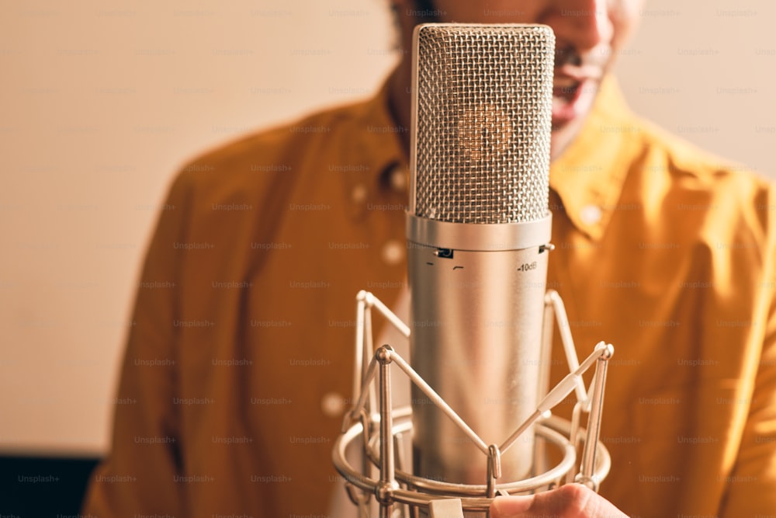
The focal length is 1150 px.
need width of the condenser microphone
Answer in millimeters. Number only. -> 54
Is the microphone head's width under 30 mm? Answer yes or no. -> no
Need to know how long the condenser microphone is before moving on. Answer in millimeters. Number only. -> 176
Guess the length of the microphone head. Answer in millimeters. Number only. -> 76
